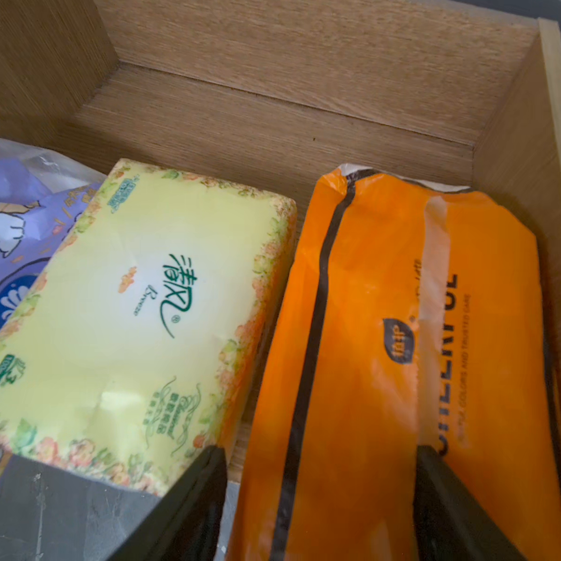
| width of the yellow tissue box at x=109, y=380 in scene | 0.089 m |
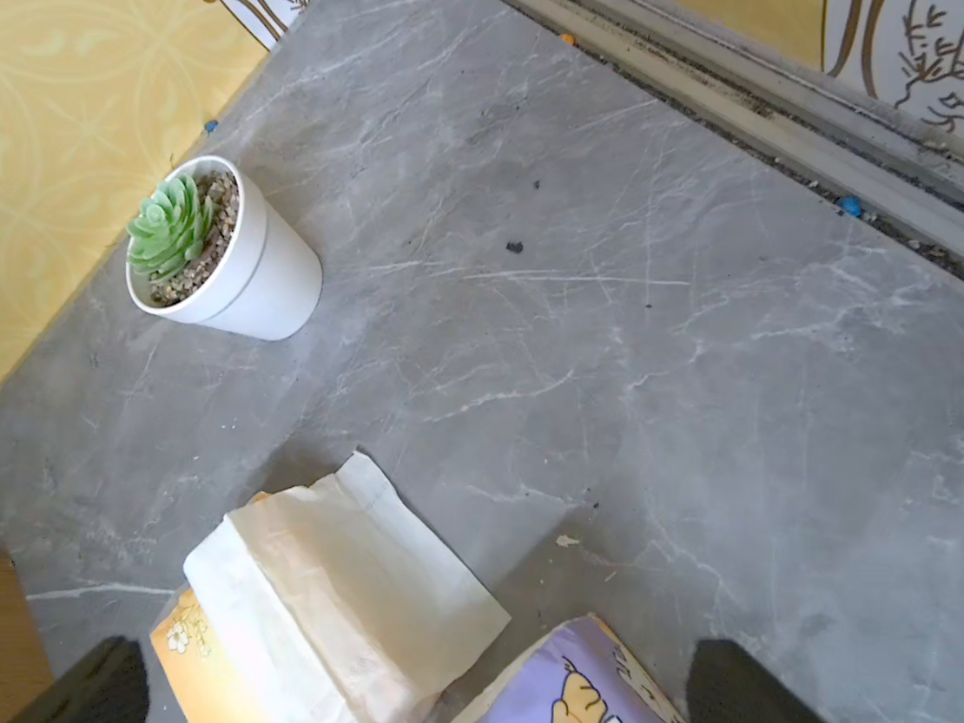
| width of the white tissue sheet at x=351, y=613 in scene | 0.110 m |
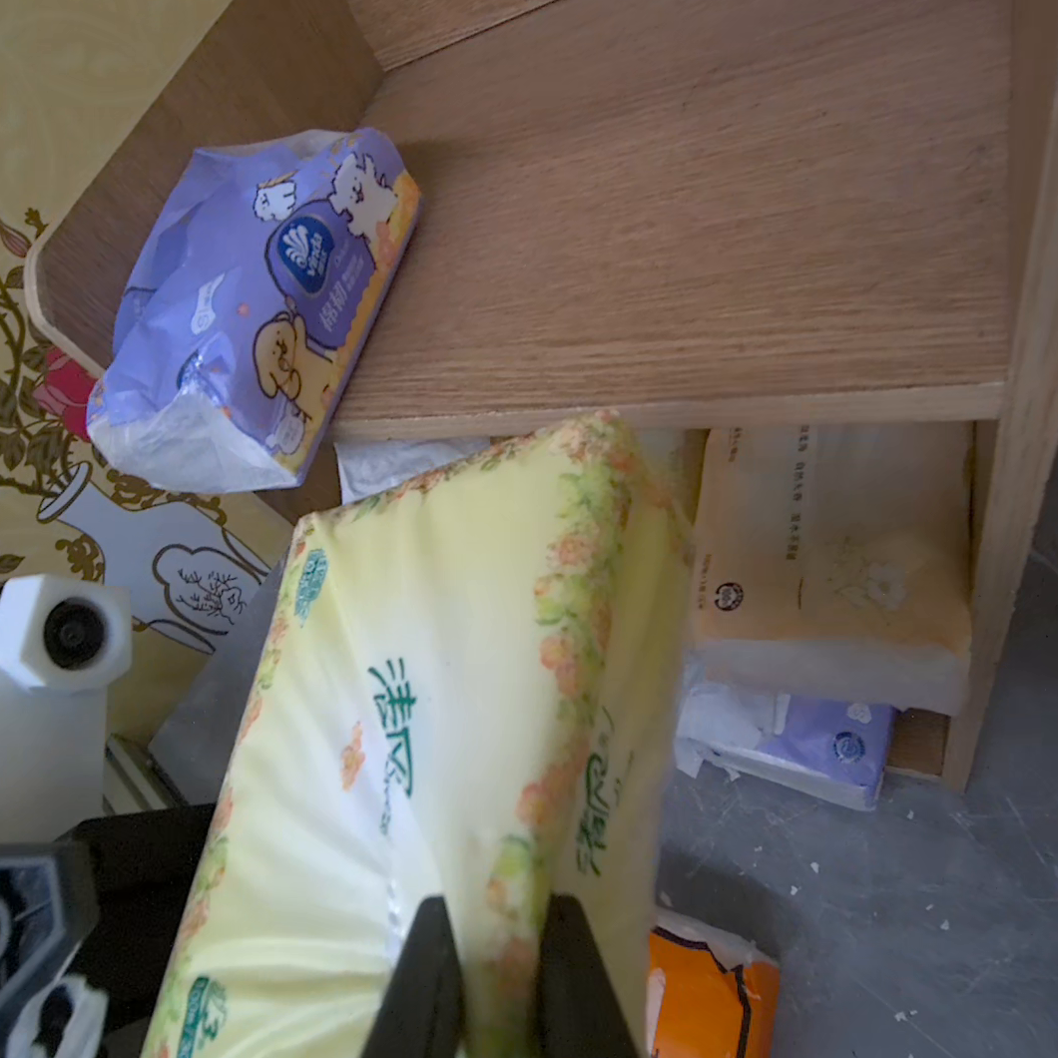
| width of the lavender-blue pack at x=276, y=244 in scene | 0.085 m |
